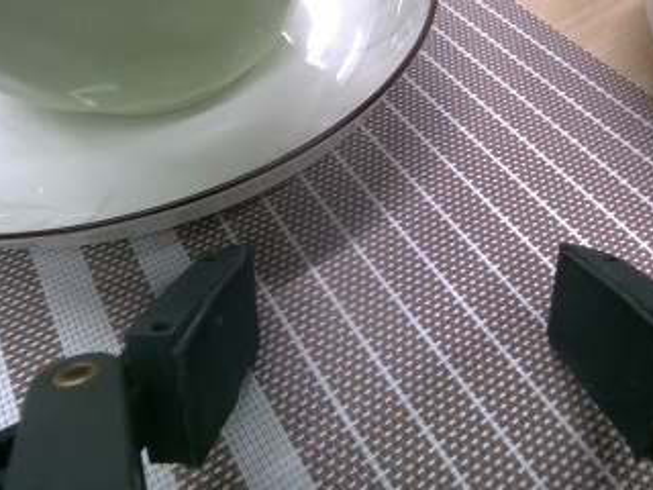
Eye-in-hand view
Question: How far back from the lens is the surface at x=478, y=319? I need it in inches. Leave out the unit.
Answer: 4.1

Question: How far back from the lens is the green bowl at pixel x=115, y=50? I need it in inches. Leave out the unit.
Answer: 3.7

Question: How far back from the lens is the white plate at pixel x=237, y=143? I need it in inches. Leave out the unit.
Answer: 5.4

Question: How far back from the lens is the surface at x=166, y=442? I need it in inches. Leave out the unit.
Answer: 2.6

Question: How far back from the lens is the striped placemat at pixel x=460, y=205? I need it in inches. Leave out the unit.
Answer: 4.8

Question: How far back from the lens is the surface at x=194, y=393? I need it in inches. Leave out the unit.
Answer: 2.6

